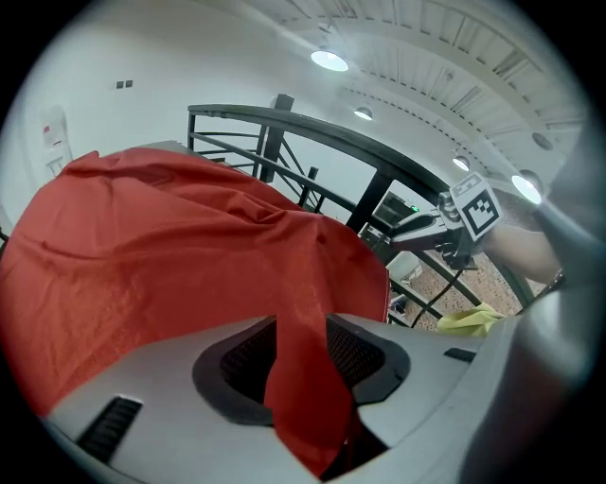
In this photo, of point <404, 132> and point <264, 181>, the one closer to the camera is point <264, 181>.
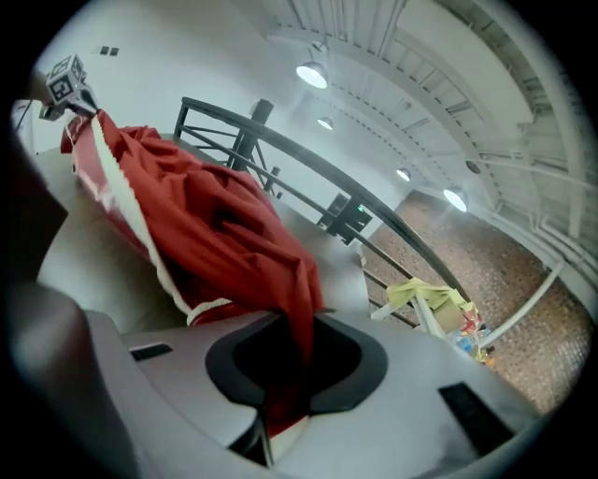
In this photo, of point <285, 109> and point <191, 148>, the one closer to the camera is point <191, 148>.
